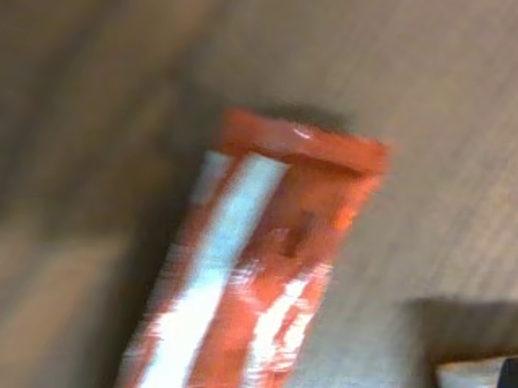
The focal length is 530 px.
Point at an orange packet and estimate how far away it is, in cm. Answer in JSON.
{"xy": [289, 179], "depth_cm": 14.9}
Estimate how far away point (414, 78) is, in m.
0.176
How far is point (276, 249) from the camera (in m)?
0.150
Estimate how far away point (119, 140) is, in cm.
16.8
